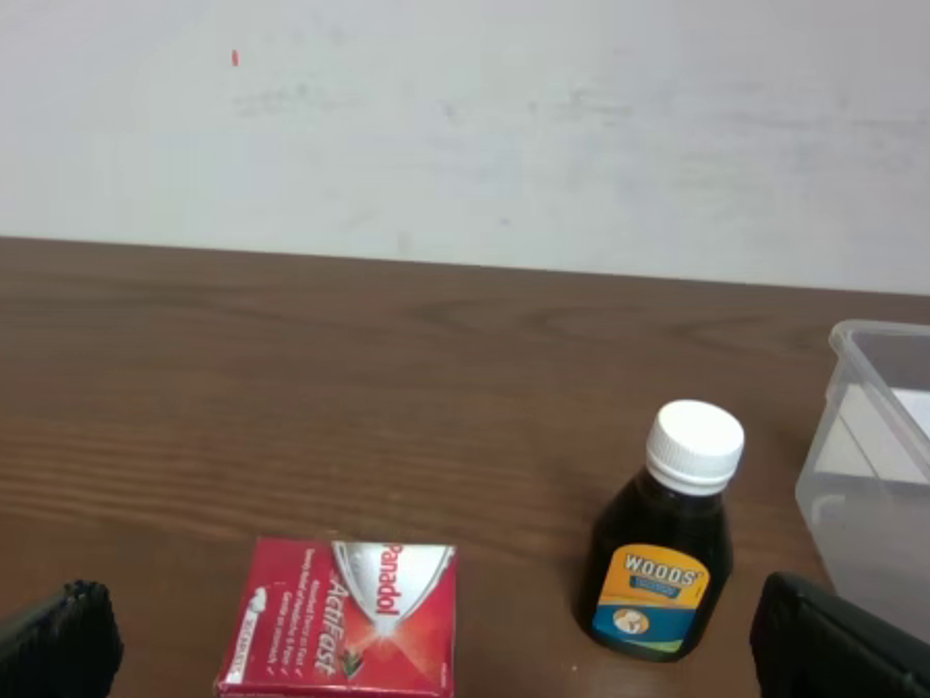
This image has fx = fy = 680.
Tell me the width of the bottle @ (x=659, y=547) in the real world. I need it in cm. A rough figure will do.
5 centimetres
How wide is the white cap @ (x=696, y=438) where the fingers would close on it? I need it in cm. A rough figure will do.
3 centimetres
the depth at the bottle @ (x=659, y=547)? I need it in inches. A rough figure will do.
10 inches
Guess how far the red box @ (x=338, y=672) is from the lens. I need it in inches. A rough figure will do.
9 inches
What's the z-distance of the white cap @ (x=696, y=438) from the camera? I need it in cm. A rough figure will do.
23 centimetres
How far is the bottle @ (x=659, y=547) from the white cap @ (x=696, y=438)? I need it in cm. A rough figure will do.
5 centimetres
